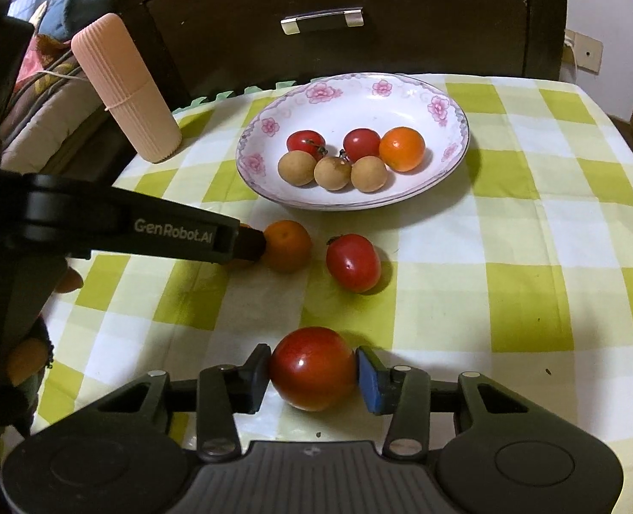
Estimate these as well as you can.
Compared to the smaller red tomato located at (353, 262), how much farther from the lens is the surface at (170, 39)? No need to be exact.
6 in

Work out how far the counter located at (522, 247) is from the camera's viewpoint. No need to be exact.
7 in

Identify whichever of the flowered plate located at (453, 111) and the surface at (566, 414) lies farther from the camera.
The flowered plate located at (453, 111)

Compute the depth of the big red tomato located at (312, 367) in camera coordinates. No need to be exact.
5 in

